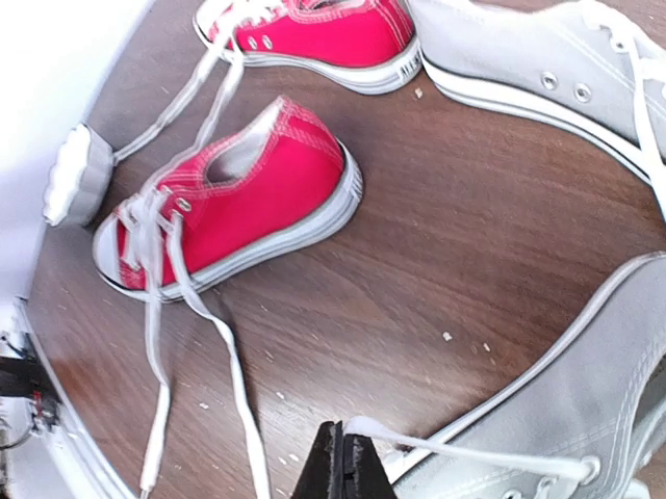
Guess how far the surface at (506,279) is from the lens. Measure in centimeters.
16.7 centimeters.
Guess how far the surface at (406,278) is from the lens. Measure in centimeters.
19.1 centimeters.
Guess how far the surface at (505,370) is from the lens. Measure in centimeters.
15.6 centimeters.
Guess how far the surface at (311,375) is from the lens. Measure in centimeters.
20.2 centimeters.
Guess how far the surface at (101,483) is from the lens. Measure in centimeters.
27.8 centimeters.
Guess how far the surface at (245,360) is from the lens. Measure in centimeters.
22.5 centimeters.
